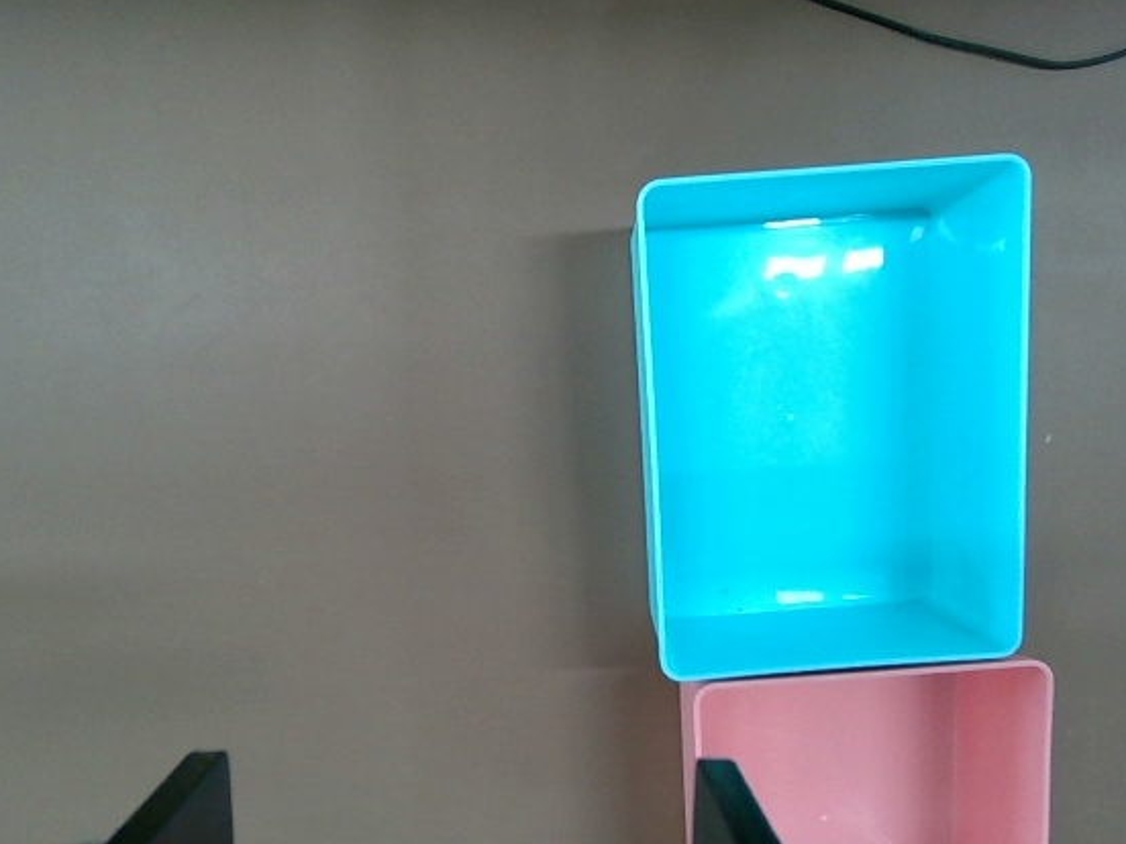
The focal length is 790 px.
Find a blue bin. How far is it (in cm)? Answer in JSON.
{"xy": [831, 317], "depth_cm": 58.5}
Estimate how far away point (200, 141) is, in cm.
57.3
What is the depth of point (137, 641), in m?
0.622
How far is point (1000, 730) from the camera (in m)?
0.572
